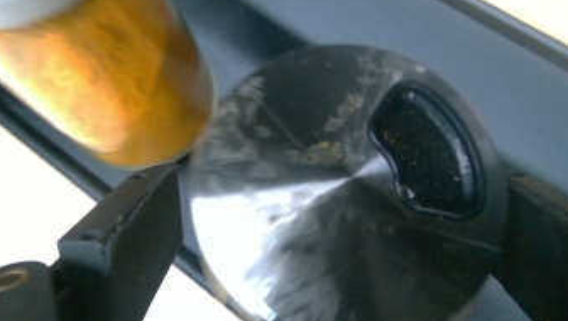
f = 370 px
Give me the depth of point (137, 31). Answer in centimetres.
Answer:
13.1 cm
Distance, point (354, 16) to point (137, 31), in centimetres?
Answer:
15.3 cm
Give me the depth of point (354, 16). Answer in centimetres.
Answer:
23.8 cm
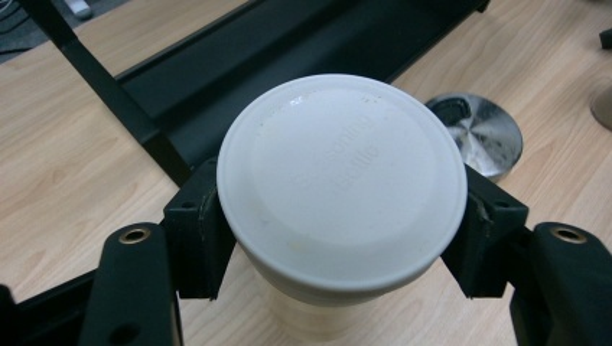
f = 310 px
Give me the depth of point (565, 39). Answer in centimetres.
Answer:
36.5 cm
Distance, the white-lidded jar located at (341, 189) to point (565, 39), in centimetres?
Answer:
44.3 cm
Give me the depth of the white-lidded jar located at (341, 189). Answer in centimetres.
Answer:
7.8 cm
